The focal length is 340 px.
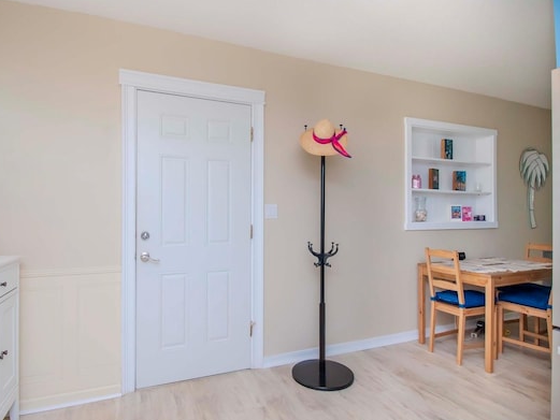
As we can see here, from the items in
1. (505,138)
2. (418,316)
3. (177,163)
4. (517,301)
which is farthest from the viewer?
(505,138)

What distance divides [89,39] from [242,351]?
2.41 metres

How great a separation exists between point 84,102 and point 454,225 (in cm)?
344

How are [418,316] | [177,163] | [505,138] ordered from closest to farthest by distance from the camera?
[177,163]
[418,316]
[505,138]

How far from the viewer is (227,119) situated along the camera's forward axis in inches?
99.3

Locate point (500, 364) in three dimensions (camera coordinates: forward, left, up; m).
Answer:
(2.75, -1.75, -1.24)

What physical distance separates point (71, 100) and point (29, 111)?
24 centimetres

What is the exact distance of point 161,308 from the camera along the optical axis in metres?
2.30

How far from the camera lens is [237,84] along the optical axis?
8.36 feet

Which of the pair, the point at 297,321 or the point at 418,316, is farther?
the point at 418,316

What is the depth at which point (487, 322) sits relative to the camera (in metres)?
2.68

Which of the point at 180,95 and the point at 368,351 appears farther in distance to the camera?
the point at 368,351

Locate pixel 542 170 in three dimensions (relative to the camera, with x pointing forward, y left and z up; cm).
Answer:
(414, -305, 46)

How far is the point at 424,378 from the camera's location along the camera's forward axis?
8.17ft

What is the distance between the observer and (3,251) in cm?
190

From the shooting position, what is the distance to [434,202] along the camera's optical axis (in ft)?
12.0

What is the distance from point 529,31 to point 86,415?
3.84m

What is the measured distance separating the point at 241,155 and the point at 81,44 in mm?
1243

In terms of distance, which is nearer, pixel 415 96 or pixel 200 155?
pixel 200 155

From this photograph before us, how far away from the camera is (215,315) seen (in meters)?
2.46

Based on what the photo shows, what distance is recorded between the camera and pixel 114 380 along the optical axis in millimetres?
2123

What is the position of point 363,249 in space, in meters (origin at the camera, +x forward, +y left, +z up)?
(3.04, -0.74, -0.36)

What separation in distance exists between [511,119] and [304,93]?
2661mm
